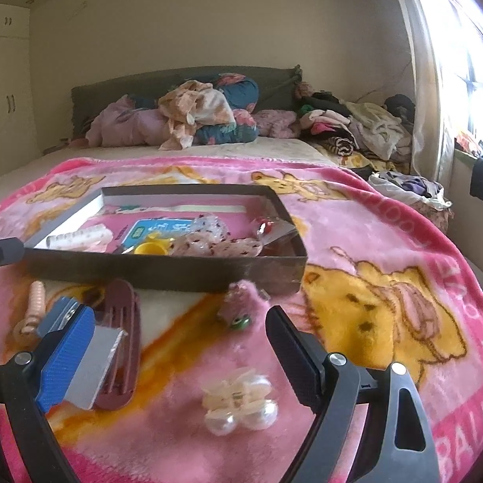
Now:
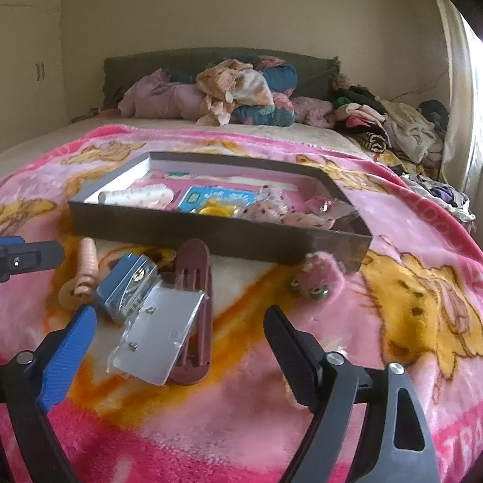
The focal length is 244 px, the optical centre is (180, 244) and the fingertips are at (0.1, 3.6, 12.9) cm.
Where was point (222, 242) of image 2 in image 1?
[153, 277]
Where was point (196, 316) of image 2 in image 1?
[117, 350]
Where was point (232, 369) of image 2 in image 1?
[157, 397]
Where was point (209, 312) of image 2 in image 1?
[137, 345]
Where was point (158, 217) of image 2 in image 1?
[96, 259]
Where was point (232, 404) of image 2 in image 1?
[155, 429]
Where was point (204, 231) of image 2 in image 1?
[135, 268]
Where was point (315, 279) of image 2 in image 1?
[235, 309]
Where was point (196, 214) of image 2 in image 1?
[127, 254]
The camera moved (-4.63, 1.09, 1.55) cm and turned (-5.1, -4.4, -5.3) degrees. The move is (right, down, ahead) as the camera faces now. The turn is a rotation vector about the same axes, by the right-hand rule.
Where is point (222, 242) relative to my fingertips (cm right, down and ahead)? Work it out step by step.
Match in image 1: (153, 277)
Lens distortion: small
With the camera's turn undone = (153, 277) rotated by (5.1, 4.4, 5.3) degrees = (170, 253)
Shift in x = 170 - 222 = -52 px
Pixels from centre = 170 - 180 = -10 px
Depth = (focal length * move right - pixels from centre * move ahead) / shift = (244 * (-4.63) - (-10) * 1.55) / (-52) = (-1129.72 - (-15.5)) / (-52) = -1114.22 / (-52) = 21.4 cm
Right of the camera = (x - centre x) * depth / focal length = (222 - 180) * 21.4 / 244 = 3.7 cm
Down from the camera = (y - centre y) * depth / focal length = (242 - 244) * 21.4 / 244 = -0.2 cm
From the fingertips = (right, down, depth) - fingertips = (3.7, -0.2, 21.4) - (0.1, 3.6, 12.9) = (3.6, -3.8, 8.5) cm
Between the fingers? no
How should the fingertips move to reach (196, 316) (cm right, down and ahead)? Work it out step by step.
Match in image 1: (117, 350)
Lens distortion: too large to triangulate
Depth ~ 14.3 cm
Right of the camera ~ 1.0 cm
Down from the camera ~ 4.4 cm
From the fingertips = (right, down, depth) - fingertips = (1.0, 4.4, 14.3) - (0.1, 3.6, 12.9) = (0.9, 0.8, 1.4) cm
Between the fingers? maybe
